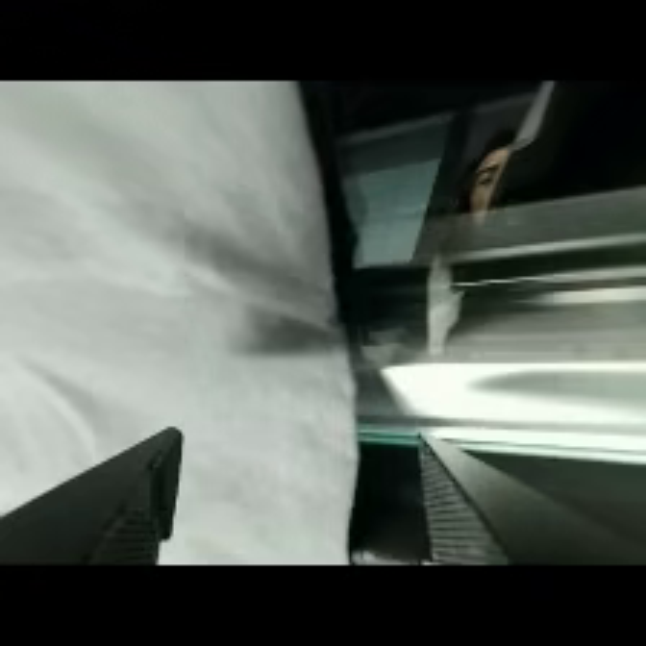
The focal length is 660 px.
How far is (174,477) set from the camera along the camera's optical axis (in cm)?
16.0

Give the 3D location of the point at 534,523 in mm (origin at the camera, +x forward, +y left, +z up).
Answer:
(114, -44, -28)

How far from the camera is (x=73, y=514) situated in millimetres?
113

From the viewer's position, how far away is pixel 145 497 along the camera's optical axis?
13.8 centimetres

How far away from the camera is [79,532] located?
4.28 inches

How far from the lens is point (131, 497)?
12.9 cm

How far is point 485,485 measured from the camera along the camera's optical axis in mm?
131

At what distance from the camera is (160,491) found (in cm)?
14.8

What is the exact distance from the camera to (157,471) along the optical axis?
144mm

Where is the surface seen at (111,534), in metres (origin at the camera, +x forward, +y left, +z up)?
(0.121, 0.031, -0.032)

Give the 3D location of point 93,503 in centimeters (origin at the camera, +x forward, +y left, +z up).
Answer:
(11.9, 3.4, -2.6)

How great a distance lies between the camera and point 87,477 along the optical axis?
130mm
